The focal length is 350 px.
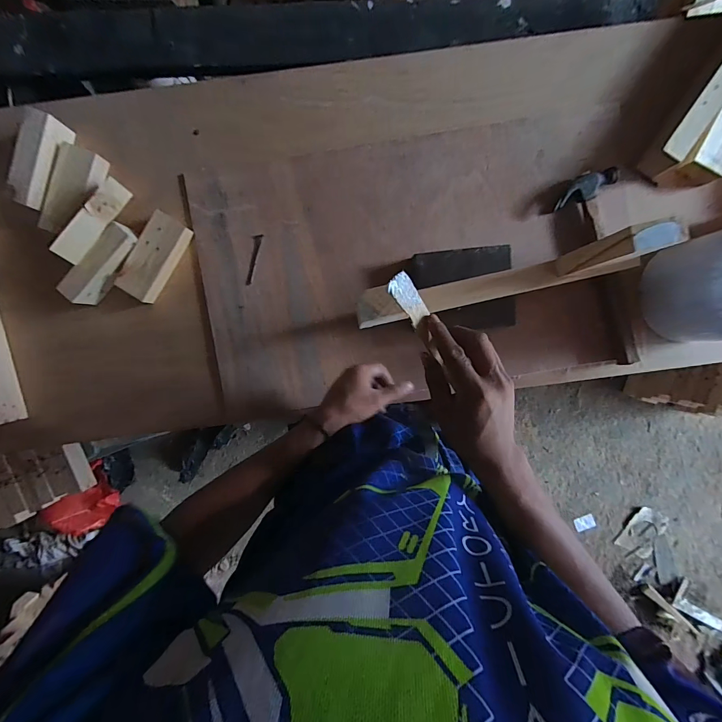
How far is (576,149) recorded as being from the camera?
62.2 centimetres

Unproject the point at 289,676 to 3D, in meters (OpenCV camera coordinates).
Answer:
(-0.033, 0.147, 0.161)

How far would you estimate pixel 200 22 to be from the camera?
0.588 meters

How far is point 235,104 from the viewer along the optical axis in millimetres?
596

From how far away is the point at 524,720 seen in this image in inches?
6.19

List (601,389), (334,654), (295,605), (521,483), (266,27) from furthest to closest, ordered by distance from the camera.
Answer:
(601,389), (266,27), (521,483), (295,605), (334,654)

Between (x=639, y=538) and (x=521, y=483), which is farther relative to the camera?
(x=639, y=538)

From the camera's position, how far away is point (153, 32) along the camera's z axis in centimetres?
61.2

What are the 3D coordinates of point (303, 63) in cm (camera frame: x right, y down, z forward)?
(-10.4, -52.8, 63.2)

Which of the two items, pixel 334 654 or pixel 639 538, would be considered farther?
pixel 639 538

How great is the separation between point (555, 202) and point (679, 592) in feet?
6.192

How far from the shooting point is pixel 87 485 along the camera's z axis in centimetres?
94.6

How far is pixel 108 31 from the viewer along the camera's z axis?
621 millimetres

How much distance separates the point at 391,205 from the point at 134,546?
590 millimetres

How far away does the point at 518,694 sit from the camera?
0.168 meters

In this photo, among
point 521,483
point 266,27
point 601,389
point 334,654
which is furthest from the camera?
point 601,389

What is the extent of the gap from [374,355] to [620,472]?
1.437 metres

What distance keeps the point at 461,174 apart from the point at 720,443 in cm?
170.4

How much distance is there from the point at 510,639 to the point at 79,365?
0.809 m

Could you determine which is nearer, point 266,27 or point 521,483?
point 521,483

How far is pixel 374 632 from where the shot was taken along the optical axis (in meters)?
0.183

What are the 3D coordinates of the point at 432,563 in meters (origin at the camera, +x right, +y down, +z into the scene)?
(0.047, 0.134, 0.233)

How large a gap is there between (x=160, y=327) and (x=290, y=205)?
1.051 ft
